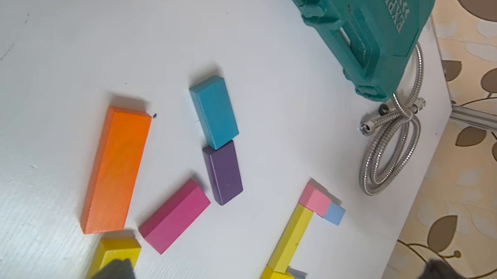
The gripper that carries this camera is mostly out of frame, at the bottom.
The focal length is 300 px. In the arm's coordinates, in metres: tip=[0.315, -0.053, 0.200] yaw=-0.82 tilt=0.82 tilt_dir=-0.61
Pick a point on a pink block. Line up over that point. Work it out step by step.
Pink block: at (174, 216)
Where the gripper would land: (96, 124)
Error right in the picture ≈ 0.044 m
Error up in the picture ≈ -0.093 m
Picture right, in the arm's axes = (cos(yaw), sin(yaw)) = (cos(-0.82), sin(-0.82)) = (0.682, -0.731)
Picture up, in the arm's axes = (-sin(yaw), cos(yaw)) = (0.731, 0.682)
Move = error right × picture right + error up × picture up = 0.044 × (0.682, -0.731) + (-0.093) × (0.731, 0.682) = (-0.038, -0.096) m
Target = tip + move = (0.315, -0.053) + (-0.038, -0.096) = (0.277, -0.149) m
Length of the move = √((-0.038)² + (-0.096)²) = 0.103 m
Already lined up (within 0.02 m)? 0.103 ≥ 0.02, so no
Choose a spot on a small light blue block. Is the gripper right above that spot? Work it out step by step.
Small light blue block: at (333, 216)
Where the gripper would land: (96, 124)
Error right in the picture ≈ 0.295 m
Error up in the picture ≈ -0.223 m
Picture right, in the arm's axes = (cos(yaw), sin(yaw)) = (cos(-0.82), sin(-0.82)) = (0.682, -0.731)
Picture up, in the arm's axes = (-sin(yaw), cos(yaw)) = (0.731, 0.682)
Move = error right × picture right + error up × picture up = 0.295 × (0.682, -0.731) + (-0.223) × (0.731, 0.682) = (0.038, -0.368) m
Target = tip + move = (0.315, -0.053) + (0.038, -0.368) = (0.353, -0.421) m
Length of the move = √(0.038² + (-0.368)²) = 0.370 m
Lined up (within 0.02 m)? 0.370 ≥ 0.02, so no
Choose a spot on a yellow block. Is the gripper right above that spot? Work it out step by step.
Yellow block: at (298, 224)
Where the gripper would land: (96, 124)
Error right in the picture ≈ 0.213 m
Error up in the picture ≈ -0.194 m
Picture right, in the arm's axes = (cos(yaw), sin(yaw)) = (cos(-0.82), sin(-0.82)) = (0.682, -0.731)
Picture up, in the arm's axes = (-sin(yaw), cos(yaw)) = (0.731, 0.682)
Move = error right × picture right + error up × picture up = 0.213 × (0.682, -0.731) + (-0.194) × (0.731, 0.682) = (0.003, -0.288) m
Target = tip + move = (0.315, -0.053) + (0.003, -0.288) = (0.318, -0.341) m
Length of the move = √(0.003² + (-0.288)²) = 0.288 m
Lined up (within 0.02 m)? 0.288 ≥ 0.02, so no
